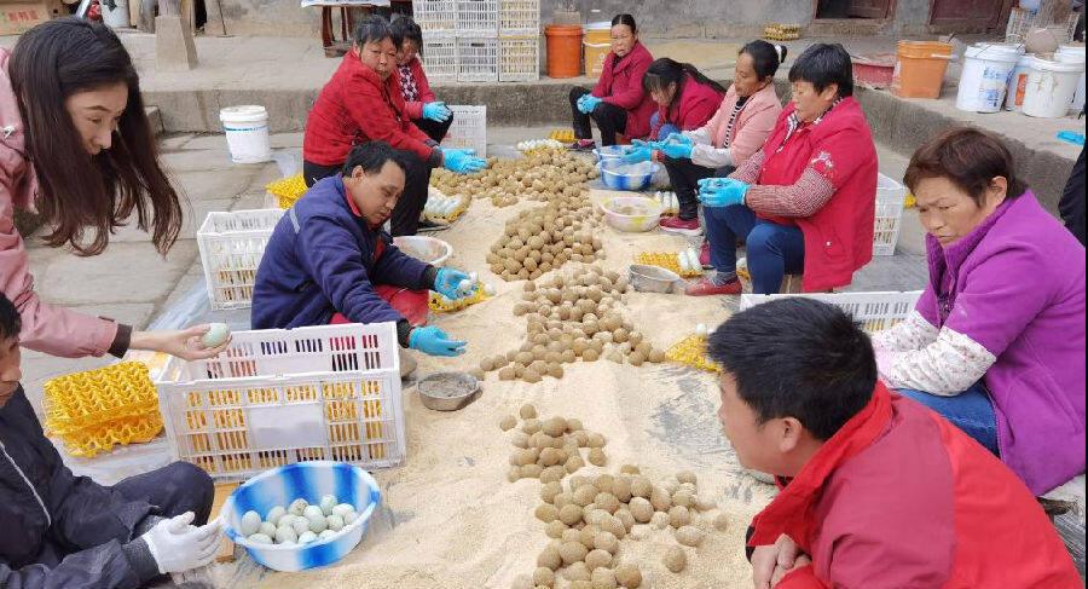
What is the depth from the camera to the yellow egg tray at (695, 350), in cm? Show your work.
Opposite edges: (665, 353), (719, 367)
Physical span across the view ≈ 24.8 cm
Span in pixels = √((719 - 665)² + (367 - 353)²) = 56 px
Focal length ≈ 770 px
Distance from the camera = focal length × physical span / span in pixels = 770 × 24.8 / 56 = 341.0 cm
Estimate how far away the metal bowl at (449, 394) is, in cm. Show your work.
Opposite edges: (417, 392), (481, 389)
Physical span across the view ≈ 26.0 cm
Span in pixels = √((481 - 417)² + (392 - 389)²) = 64 px
Distance from the camera = focal length × physical span / span in pixels = 770 × 26.0 / 64 = 312.8 cm
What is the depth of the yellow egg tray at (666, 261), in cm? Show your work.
Opposite edges: (638, 263), (700, 264)
Physical span across the view ≈ 35.4 cm
Span in pixels = √((700 - 638)² + (264 - 263)²) = 62 px
Distance from the camera = focal length × physical span / span in pixels = 770 × 35.4 / 62 = 439.6 cm
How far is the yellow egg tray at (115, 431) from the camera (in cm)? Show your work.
Opposite edges: (64, 449), (162, 422)
Physical span across the view ≈ 36.5 cm
Span in pixels = √((162 - 64)² + (449 - 422)²) = 102 px
Distance from the camera = focal length × physical span / span in pixels = 770 × 36.5 / 102 = 275.5 cm
